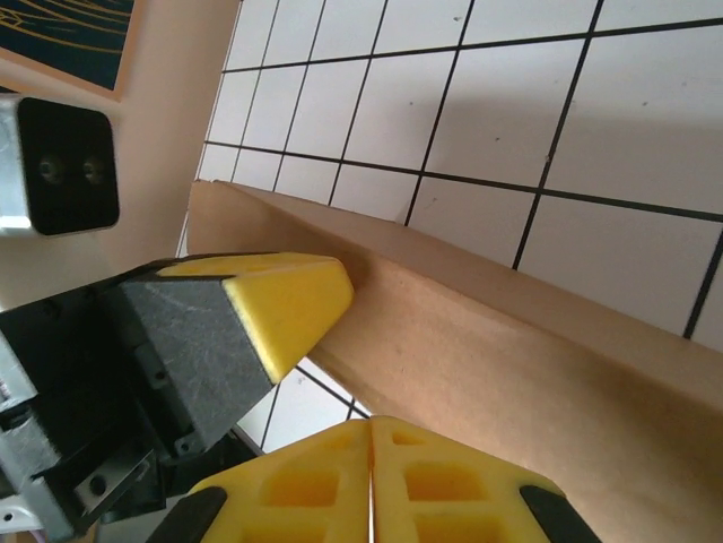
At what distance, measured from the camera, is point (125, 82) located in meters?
0.598

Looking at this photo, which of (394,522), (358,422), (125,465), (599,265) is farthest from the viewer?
(599,265)

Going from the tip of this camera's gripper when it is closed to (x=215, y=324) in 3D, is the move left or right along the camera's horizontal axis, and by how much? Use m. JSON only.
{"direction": "left", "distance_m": 0.045}

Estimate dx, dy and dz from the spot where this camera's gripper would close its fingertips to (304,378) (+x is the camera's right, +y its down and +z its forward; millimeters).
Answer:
(-55, 61, 327)

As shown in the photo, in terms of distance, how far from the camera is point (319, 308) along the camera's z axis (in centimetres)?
14.2

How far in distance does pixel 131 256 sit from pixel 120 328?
57.6cm

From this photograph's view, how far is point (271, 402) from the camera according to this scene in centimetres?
44.9

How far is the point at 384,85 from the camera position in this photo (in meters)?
0.396

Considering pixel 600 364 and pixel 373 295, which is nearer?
pixel 600 364

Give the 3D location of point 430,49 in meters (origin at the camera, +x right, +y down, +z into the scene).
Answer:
(0.057, -0.186, 0.364)

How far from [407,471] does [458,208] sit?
10.92 inches

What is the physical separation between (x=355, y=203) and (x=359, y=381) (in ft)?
0.873

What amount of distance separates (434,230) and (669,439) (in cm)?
25.8

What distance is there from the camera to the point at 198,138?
0.667 m

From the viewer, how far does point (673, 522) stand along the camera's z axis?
90 mm

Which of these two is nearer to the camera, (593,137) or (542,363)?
(542,363)

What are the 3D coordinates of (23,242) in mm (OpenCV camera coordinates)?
(-112, -11, 147)

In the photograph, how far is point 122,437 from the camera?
146mm

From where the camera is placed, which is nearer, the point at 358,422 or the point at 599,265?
the point at 358,422

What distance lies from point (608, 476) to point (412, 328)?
0.064 metres

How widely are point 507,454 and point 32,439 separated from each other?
0.414ft

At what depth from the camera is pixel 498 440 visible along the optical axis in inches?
4.61

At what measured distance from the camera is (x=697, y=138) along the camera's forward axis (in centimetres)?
23.0

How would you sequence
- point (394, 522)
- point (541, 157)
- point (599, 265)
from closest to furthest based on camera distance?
point (394, 522) → point (599, 265) → point (541, 157)

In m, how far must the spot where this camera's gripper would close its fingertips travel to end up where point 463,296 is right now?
0.052

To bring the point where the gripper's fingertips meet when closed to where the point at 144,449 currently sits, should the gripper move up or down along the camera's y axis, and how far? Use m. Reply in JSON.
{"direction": "down", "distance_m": 0.025}

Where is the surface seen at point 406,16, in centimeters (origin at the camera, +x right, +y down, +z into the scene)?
(3.9, -22.8, 38.8)
